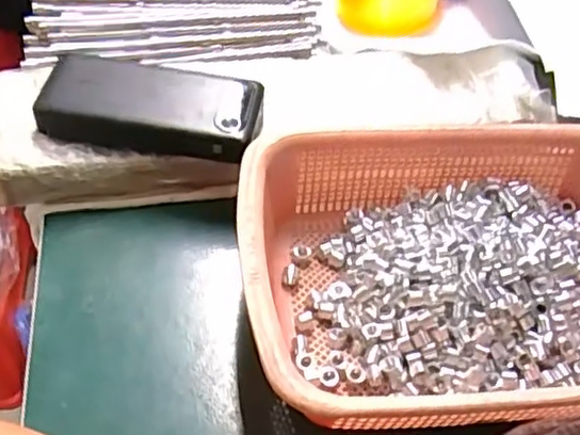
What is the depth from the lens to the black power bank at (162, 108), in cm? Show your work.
Edges: (39, 93), (257, 127)
True size across the line of sight ≈ 16.1 cm
Apparent size = sqrt((257 - 39)^2 + (127 - 93)^2) = 221 px
Focal length ≈ 680 px
Depth = focal length * true size / apparent size = 680 * 16.1 / 221 = 49.5 cm
